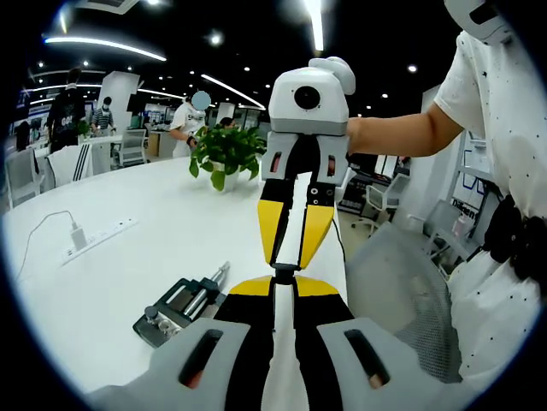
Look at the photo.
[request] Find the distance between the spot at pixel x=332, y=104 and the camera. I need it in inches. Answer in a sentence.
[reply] From the viewpoint of this photo, the spot at pixel x=332, y=104 is 5.5 in away.
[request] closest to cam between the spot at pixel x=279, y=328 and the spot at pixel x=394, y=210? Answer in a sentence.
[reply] Depth-wise, of the spot at pixel x=279, y=328 and the spot at pixel x=394, y=210, the nearer is the spot at pixel x=279, y=328.
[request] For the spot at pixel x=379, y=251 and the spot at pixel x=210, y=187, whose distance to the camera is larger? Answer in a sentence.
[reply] Out of the spot at pixel x=379, y=251 and the spot at pixel x=210, y=187, the one further from the camera is the spot at pixel x=210, y=187.
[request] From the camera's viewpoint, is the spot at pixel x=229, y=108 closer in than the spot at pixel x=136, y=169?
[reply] Nope.
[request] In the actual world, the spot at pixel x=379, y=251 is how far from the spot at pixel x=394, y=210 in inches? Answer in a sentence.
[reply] As the crow flies, the spot at pixel x=379, y=251 to the spot at pixel x=394, y=210 is 97.5 in.
